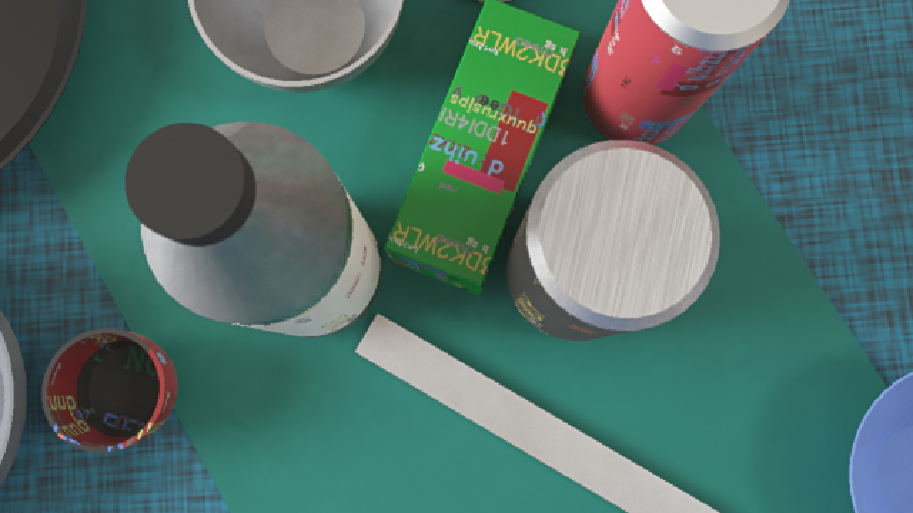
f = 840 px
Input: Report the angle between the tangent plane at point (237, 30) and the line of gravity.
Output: 29 deg.
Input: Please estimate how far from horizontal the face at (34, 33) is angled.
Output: 0 deg.
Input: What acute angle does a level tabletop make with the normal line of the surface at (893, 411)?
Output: 40 deg.
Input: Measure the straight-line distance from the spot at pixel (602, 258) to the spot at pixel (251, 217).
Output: 12 cm.
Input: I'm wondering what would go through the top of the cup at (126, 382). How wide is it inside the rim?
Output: 5 cm.
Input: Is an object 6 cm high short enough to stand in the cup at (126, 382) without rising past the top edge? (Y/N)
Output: N.
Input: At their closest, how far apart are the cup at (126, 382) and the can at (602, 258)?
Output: 16 cm.
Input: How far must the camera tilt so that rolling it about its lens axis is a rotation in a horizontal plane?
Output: 7 deg.
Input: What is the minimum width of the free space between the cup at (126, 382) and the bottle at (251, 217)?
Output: 4 cm.
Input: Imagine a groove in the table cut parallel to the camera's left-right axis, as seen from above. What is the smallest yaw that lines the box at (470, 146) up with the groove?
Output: 68 deg.
